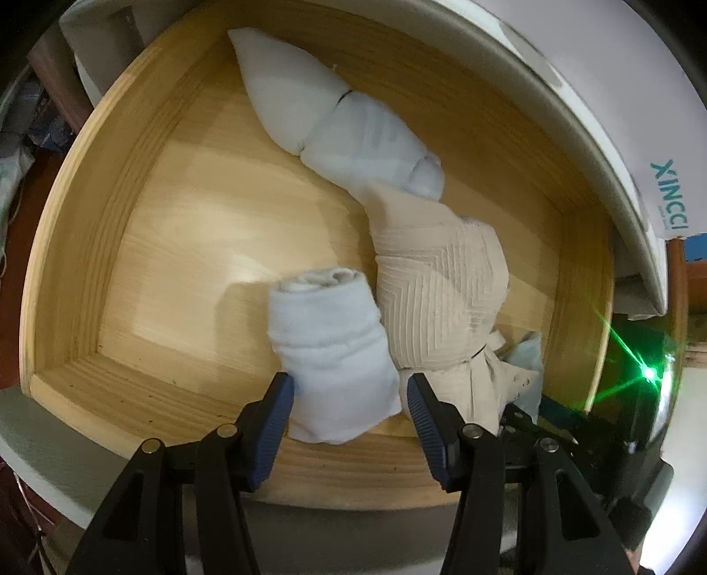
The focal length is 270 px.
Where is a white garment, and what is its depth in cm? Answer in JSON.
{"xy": [325, 330], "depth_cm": 11.5}
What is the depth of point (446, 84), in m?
0.16
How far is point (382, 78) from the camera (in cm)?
16.9
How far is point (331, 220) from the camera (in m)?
0.17
